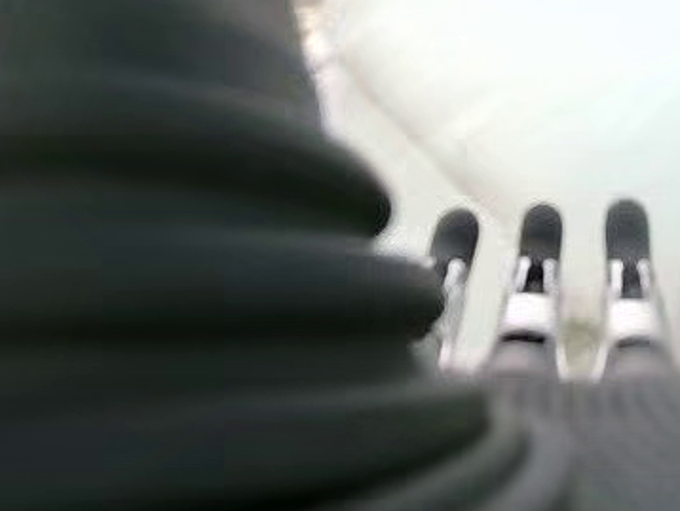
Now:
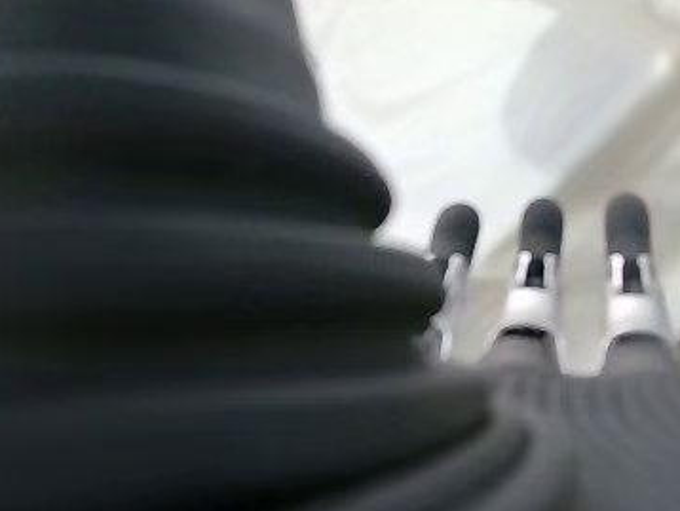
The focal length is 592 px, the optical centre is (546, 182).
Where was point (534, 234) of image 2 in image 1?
on the gripper
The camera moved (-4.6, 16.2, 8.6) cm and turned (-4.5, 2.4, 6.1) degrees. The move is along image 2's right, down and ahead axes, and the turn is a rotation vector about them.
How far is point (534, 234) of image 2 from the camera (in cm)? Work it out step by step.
Match in image 1: it moves with the camera, so can't triangulate
Estimated depth ≈ 14.5 cm
